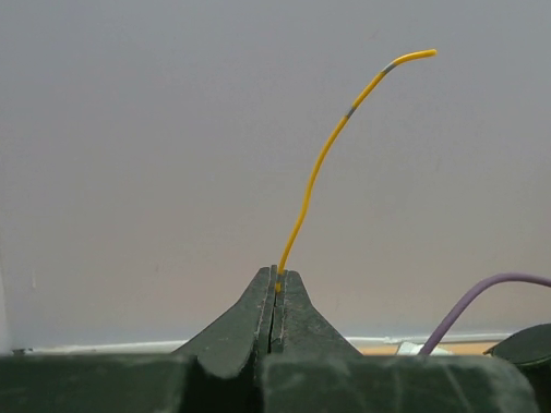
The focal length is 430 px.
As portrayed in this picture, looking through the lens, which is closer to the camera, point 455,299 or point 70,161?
point 70,161

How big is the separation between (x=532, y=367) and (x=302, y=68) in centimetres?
47.0

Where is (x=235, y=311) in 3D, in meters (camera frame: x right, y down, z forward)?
(-0.010, 0.025, 0.103)

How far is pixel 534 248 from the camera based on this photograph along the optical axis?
0.769 meters

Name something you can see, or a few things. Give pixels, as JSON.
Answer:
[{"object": "thin orange-yellow cable", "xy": [319, 162]}]

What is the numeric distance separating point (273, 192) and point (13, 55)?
0.370m

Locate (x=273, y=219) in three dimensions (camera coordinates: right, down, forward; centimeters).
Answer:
(-0.3, 2.1, 66.3)

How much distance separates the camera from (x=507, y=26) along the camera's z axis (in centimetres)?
63.0

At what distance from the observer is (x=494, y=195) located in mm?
719

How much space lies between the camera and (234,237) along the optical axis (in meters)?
0.661

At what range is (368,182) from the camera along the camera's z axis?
672 mm

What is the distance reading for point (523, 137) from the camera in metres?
0.693

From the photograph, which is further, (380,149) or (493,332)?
(493,332)

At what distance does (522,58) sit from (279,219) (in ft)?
1.475

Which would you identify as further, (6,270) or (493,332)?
(493,332)

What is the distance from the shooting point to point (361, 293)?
735 mm

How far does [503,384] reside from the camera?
32 millimetres

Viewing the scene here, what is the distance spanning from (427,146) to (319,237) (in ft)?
0.731
